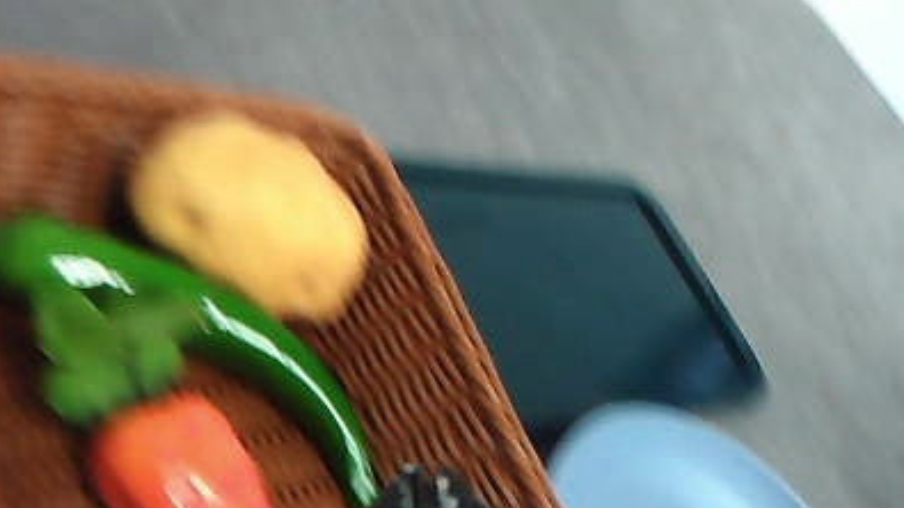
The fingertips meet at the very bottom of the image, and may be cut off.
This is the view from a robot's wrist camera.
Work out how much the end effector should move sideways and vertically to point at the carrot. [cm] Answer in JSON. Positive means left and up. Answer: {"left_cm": 6.6, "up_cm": -8.7}
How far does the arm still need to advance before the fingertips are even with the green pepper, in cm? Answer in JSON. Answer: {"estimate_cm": 20.7}
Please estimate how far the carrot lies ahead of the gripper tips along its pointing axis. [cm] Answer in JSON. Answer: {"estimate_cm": 13.8}
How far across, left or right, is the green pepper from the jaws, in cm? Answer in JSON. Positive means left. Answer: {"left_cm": 6.3}
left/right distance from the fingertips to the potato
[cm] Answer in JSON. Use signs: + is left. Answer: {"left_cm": 5.9}
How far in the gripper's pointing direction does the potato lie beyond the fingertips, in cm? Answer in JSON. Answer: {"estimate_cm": 21.9}
